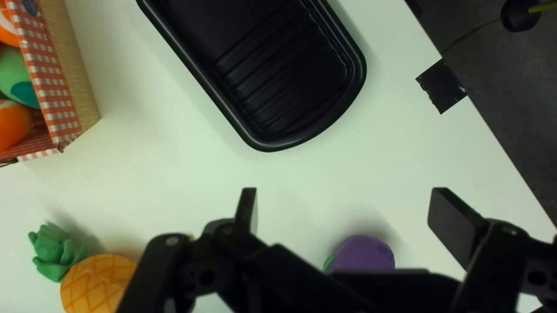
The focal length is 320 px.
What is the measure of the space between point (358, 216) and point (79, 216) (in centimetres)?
36.2

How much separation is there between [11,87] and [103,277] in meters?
0.22

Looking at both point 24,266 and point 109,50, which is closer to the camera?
point 109,50

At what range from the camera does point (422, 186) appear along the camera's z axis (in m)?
0.38

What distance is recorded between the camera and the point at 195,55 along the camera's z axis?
35.0 centimetres

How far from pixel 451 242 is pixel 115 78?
0.38 metres

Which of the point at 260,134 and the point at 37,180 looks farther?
the point at 37,180

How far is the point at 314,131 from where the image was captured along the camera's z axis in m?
0.34

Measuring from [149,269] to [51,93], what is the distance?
10.69 inches

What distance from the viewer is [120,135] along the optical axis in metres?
0.39

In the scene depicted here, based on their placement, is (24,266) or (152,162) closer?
(152,162)

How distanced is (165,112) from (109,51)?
0.304 feet

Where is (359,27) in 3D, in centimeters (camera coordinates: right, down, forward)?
(8.6, -14.1, 34.5)

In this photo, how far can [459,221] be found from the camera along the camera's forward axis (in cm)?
13.2

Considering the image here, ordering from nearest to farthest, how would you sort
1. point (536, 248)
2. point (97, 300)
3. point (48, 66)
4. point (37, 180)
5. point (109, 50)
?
point (536, 248) < point (48, 66) < point (97, 300) < point (109, 50) < point (37, 180)

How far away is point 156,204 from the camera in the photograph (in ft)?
1.34

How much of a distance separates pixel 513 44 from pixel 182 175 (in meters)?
1.18

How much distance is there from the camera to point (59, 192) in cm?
41.7

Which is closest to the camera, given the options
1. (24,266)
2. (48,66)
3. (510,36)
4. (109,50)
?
(48,66)

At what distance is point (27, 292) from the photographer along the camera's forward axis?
17.91 inches

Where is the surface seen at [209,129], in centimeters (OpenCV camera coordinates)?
(-8.5, -3.4, 38.2)

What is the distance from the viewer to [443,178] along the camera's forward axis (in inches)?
14.76

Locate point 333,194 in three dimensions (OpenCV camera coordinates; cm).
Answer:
(6.5, 4.5, 38.9)
